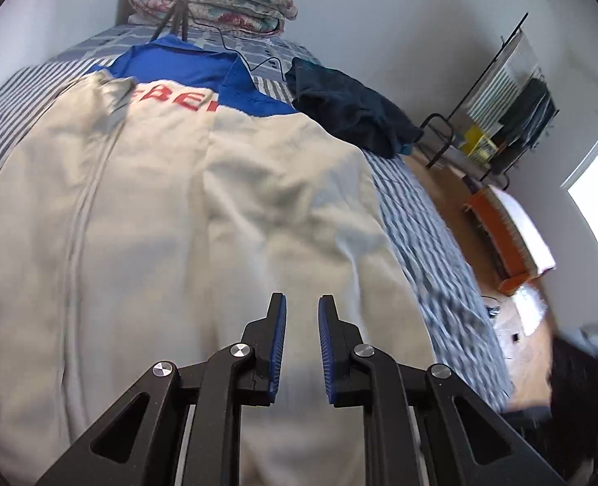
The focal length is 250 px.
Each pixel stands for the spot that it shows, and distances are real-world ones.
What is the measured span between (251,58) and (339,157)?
2.013 ft

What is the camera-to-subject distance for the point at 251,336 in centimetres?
8.8

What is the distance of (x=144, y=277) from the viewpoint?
0.149 m

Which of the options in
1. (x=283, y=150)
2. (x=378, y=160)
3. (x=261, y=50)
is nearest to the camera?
(x=283, y=150)

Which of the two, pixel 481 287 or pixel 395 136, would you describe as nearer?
pixel 395 136

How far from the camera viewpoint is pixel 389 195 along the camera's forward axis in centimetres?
37.2

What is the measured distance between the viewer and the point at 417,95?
162.7 centimetres

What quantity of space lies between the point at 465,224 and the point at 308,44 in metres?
1.584

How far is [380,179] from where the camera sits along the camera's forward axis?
39.2 centimetres

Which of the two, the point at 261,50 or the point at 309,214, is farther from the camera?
the point at 261,50

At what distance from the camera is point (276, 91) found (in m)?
0.471

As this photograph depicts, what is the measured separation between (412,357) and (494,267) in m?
1.542

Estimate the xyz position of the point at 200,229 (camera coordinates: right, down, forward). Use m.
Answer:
(-0.079, -0.010, 0.193)

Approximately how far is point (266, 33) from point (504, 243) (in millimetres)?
1730

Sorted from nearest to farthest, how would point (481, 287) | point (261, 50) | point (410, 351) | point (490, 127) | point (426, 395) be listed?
1. point (426, 395)
2. point (410, 351)
3. point (261, 50)
4. point (481, 287)
5. point (490, 127)

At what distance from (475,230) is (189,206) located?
1772 millimetres

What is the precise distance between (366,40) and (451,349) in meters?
1.803

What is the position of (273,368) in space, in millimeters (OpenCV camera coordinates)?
(-8, 40, 74)

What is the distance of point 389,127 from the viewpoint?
1.475 feet

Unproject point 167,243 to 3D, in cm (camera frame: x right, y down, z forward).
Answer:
(-9.8, 0.1, 17.0)

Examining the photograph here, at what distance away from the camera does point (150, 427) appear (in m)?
0.043

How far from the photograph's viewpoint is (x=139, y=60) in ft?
1.018

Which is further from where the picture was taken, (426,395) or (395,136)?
(395,136)
